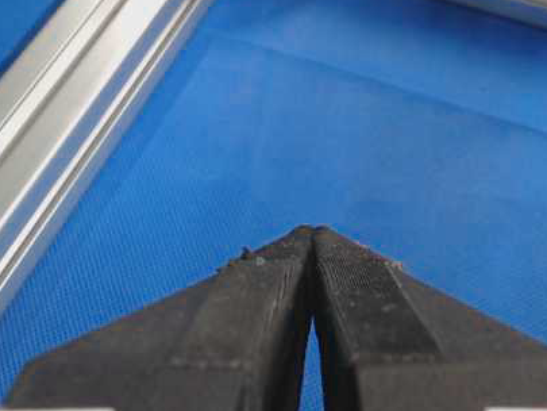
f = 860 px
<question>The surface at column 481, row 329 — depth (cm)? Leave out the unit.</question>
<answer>9</answer>
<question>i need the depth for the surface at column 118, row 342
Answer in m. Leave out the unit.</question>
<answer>0.08</answer>
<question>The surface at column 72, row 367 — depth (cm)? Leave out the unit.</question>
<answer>8</answer>
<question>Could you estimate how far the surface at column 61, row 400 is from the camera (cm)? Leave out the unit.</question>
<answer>7</answer>
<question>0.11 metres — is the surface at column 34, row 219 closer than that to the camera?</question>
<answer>no</answer>
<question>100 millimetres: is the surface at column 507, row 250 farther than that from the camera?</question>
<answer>yes</answer>
